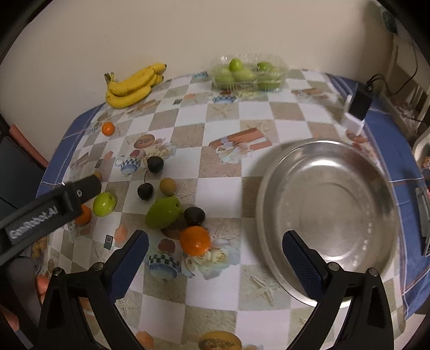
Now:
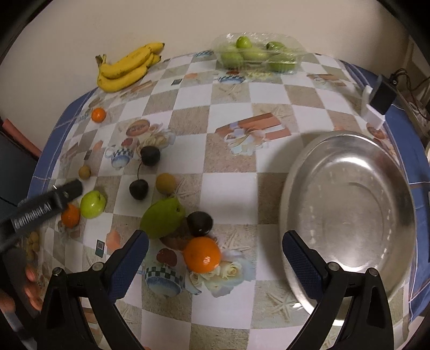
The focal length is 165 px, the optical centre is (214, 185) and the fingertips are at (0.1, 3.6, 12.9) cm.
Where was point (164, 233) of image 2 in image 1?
[165, 224]
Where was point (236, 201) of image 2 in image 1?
[224, 199]
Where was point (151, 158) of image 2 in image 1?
[156, 166]
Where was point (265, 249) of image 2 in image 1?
[249, 238]
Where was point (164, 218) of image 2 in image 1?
[166, 212]
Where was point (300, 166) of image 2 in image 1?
[274, 170]
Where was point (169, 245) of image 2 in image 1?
[169, 236]
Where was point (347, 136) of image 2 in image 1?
[320, 143]
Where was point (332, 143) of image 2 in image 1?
[305, 149]
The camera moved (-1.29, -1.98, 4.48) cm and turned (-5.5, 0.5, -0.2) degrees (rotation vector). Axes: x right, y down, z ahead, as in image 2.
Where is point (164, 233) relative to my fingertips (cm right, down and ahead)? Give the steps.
Same point in image 1: (165, 224)
Lens distortion: small
Corrected for the turn = (165, 224) rotated by (5.5, -0.5, 0.2) degrees = (164, 208)
Disparity in y = 208 − 233 = -25 px
Pixels from centre = 208 − 185 = 23 px
Depth = (focal length × move down − pixels from centre × move ahead) ÷ disparity = (165 × (-1.98) − 23 × 4.48) ÷ (-25) = (-326.7 − 103.04) ÷ (-25) = -429.74 ÷ (-25) = 17.2 cm
Right of the camera ≈ -5.6 cm
Down from the camera ≈ 5.3 cm
From the fingertips = (right, down, depth) − fingertips = (-5.6, 5.3, 17.2) − (0.1, 3.6, 12.9) = (-5.7, 1.7, 4.3) cm
Between the fingers? no
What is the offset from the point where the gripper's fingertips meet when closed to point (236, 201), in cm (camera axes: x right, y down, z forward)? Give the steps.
Same point in image 1: (224, 199)
Lens distortion: small
Corrected for the turn = (224, 199) rotated by (5.5, -0.5, 0.2) degrees = (223, 183)
Disparity in y = 183 − 201 = -18 px
Pixels from centre = 183 − 185 = -2 px
Depth = (focal length × move down − pixels from centre × move ahead) ÷ disparity = (165 × (-1.98) − (-2) × 4.48) ÷ (-18) = (-326.7 − (-8.96)) ÷ (-18) = -317.74 ÷ (-18) = 17.7 cm
Right of the camera = (x − centre x) × depth ÷ focal length = (236 − 214) × 17.7 ÷ 165 = 2.4 cm
Down from the camera = (y − centre y) × depth ÷ focal length = (201 − 185) × 17.7 ÷ 165 = 1.7 cm
From the fingertips = (right, down, depth) − fingertips = (2.4, 1.7, 17.7) − (0.1, 3.6, 12.9) = (2.3, -1.9, 4.8) cm
Between the fingers? no
